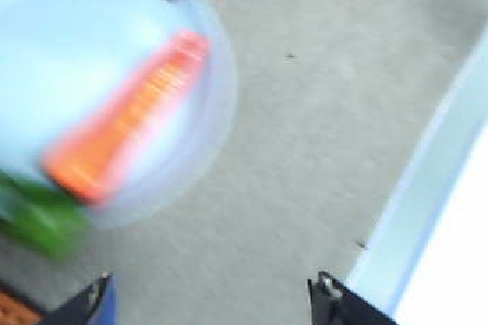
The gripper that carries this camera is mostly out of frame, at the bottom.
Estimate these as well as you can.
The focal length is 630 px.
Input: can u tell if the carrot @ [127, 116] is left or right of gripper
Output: left
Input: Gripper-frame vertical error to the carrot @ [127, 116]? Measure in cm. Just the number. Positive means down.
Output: 4.1
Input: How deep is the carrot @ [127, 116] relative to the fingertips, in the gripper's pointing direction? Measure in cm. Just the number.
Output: 28.6
